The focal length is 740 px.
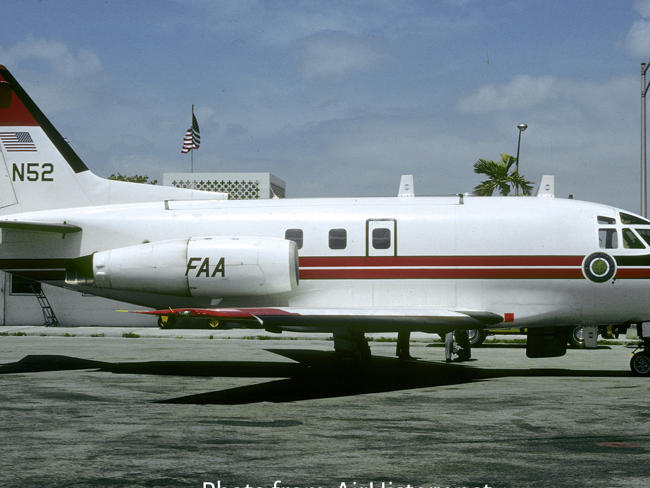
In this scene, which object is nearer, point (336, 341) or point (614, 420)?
point (614, 420)

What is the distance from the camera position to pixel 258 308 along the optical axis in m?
12.5

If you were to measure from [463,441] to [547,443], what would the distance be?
36.1 inches

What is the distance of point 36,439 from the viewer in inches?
334

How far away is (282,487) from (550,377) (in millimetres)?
9711

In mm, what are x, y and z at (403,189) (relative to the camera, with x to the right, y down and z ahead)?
(1730, -1205, 16269)

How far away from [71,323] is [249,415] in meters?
25.0

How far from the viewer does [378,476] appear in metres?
6.71

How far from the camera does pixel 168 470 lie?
6.93 meters

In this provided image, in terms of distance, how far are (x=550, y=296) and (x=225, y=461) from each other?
902 cm

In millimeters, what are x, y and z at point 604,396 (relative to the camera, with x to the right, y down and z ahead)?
(4532, 2460, 11893)

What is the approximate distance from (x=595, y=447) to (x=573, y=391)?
4.80 meters

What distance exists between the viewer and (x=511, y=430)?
8931 mm

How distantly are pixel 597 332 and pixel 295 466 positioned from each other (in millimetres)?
9686

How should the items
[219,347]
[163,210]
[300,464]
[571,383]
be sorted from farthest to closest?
[219,347]
[163,210]
[571,383]
[300,464]

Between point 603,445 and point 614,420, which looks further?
point 614,420

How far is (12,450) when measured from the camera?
786cm

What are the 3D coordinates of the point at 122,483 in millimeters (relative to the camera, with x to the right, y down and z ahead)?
(-1734, 2059, 6442)

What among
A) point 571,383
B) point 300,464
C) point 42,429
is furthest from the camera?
point 571,383

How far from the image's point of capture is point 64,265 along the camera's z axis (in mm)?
16116

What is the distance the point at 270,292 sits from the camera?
14490mm

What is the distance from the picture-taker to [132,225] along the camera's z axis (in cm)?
1594

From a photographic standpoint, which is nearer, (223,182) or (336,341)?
(336,341)
